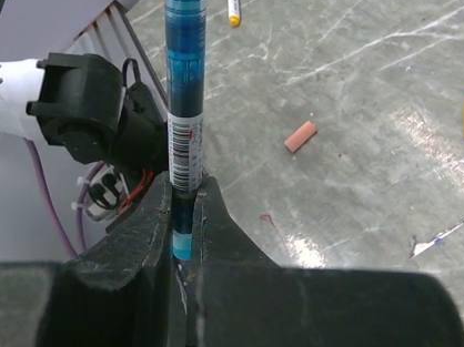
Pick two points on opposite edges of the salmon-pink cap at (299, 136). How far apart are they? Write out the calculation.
Physical size ≈ 3.3 cm
Edge pixels: (287, 149), (313, 124)
Apparent size = √((313 − 287)² + (149 − 124)²) = 36 px
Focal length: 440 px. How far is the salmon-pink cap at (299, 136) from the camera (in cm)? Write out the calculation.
Distance from the camera = focal length × physical size ÷ apparent size = 440 × 3.3 ÷ 36 = 40.3 cm
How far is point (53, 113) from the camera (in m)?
0.37
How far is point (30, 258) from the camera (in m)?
0.54
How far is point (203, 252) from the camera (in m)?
0.08
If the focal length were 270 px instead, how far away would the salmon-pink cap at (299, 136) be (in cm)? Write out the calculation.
Distance from the camera = focal length × physical size ÷ apparent size = 270 × 3.3 ÷ 36 = 24.8 cm
